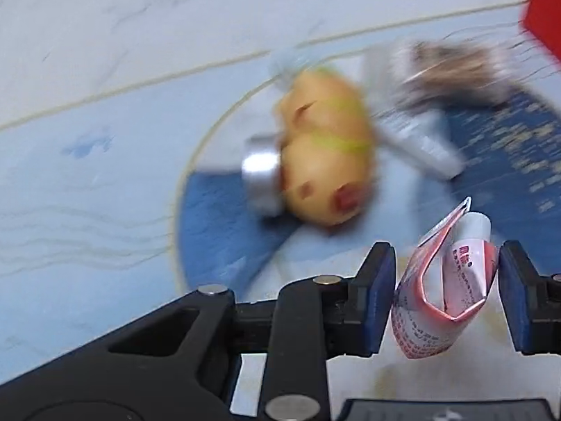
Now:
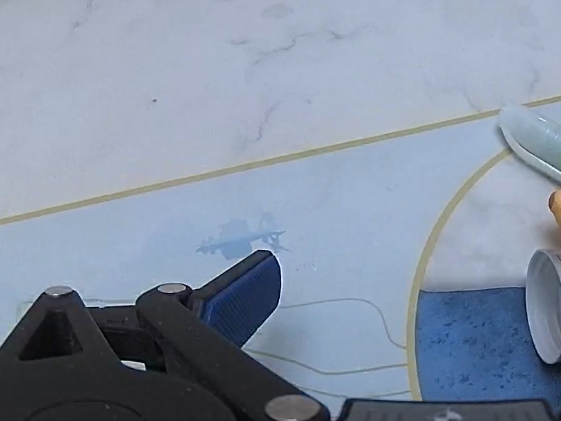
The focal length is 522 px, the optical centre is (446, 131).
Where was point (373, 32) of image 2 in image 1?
out of view
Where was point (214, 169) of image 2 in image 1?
[77, 100]
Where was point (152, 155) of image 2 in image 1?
[40, 94]
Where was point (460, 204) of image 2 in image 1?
[231, 115]
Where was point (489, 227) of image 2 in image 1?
[247, 131]
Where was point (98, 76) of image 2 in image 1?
[10, 43]
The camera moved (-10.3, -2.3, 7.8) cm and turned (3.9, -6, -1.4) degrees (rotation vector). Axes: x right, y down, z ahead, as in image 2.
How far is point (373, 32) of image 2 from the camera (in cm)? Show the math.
Same point in image 1: out of view, so can't triangulate
Depth by eye ≈ 31.6 cm
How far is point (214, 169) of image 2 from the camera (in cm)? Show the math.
Same point in image 1: (77, 100)
Lens distortion: too large to triangulate
Depth by eye ≈ 22.5 cm
